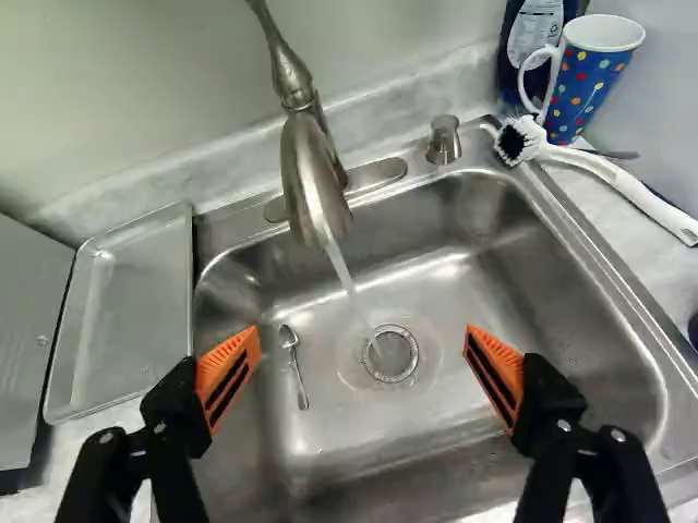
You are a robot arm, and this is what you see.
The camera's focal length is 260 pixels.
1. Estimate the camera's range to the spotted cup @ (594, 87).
Close to 32.0 cm.
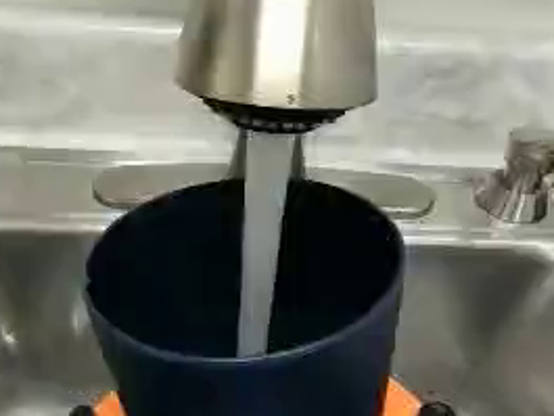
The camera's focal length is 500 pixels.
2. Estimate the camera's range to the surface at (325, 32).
Close to 12.3 cm.
